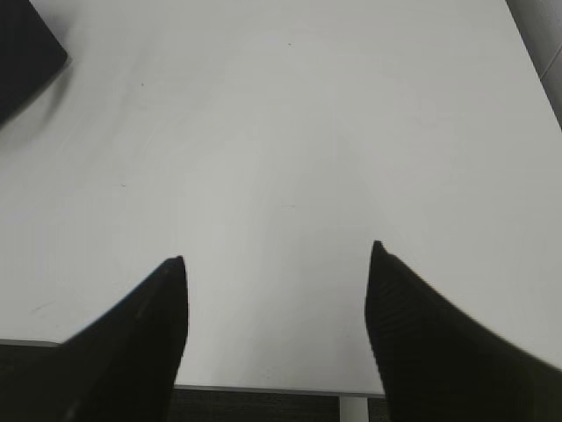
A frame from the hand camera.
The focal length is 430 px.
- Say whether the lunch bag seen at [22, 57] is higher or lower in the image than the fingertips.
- Higher
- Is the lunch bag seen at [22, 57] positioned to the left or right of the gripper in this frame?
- Left
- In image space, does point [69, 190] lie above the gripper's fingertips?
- Yes
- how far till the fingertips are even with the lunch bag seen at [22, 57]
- About 35.6 cm
